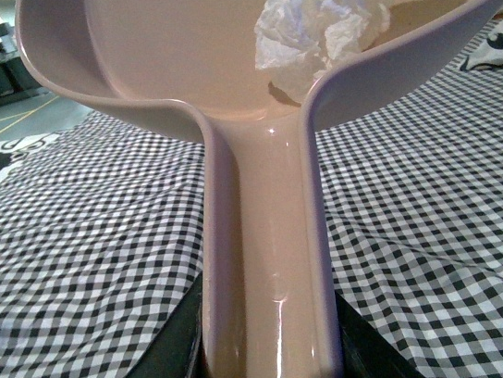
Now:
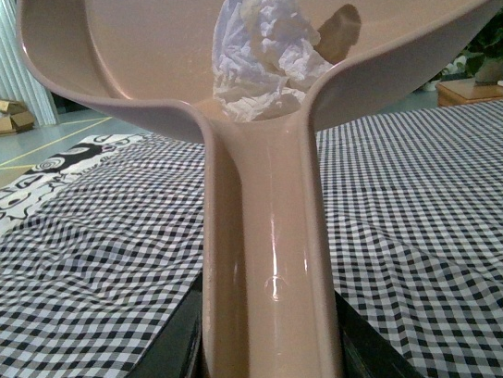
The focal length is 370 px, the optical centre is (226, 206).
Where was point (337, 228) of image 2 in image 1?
hidden
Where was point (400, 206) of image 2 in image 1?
[371, 183]
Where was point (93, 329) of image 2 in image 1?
out of view
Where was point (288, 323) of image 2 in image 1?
moved
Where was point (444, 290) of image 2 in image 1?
[458, 307]
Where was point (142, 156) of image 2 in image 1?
[51, 166]
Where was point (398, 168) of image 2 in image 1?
[358, 132]
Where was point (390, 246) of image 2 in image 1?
[374, 247]
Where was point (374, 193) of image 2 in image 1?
[338, 169]
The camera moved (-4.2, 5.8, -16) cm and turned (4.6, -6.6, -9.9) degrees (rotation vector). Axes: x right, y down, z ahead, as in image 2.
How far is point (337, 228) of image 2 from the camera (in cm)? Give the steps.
In image 1: hidden, so can't triangulate
Depth ≈ 69.6 cm
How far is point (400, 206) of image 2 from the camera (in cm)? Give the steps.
In image 1: (371, 183)
Lens distortion: small
Without the rotation = (371, 183) rotated by (-4.6, 6.6, 9.9) degrees = (422, 243)
Parallax in y = 243 − 206 = 37 px
Pixels from centre = 243 − 206 = 37 px
Depth = (focal length × move down − pixels from centre × move ahead) / parallax = (370 × 5.8 − 37 × (-16)) / 37 = (2146 − (-592)) / 37 = 2738 / 37 = 74.0 cm
